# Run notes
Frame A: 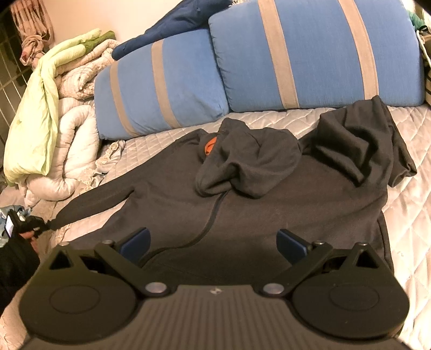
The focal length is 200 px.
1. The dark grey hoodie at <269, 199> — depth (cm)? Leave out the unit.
29.3
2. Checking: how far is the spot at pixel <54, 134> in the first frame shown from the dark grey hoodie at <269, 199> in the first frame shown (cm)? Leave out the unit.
75.5
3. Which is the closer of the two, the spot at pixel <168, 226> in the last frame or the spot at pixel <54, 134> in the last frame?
spot at pixel <168, 226> in the last frame
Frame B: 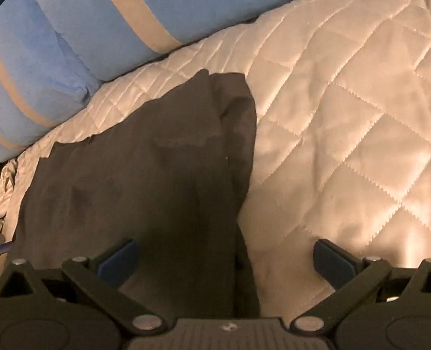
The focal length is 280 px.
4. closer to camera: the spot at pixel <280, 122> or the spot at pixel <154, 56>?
spot at pixel <280, 122>
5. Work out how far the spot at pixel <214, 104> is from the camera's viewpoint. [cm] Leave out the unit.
22.4
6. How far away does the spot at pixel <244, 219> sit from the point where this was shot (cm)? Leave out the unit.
19.1
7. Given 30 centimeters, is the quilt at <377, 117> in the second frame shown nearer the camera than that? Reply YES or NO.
YES
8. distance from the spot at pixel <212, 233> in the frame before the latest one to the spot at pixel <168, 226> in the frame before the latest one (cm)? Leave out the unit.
8.5
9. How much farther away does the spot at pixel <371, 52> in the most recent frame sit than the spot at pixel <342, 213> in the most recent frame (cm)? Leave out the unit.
2.4
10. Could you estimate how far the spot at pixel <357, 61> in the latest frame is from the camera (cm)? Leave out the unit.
17.6
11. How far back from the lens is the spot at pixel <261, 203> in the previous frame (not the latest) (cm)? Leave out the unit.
29.3
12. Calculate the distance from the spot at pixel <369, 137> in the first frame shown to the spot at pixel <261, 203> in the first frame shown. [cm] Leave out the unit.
21.4
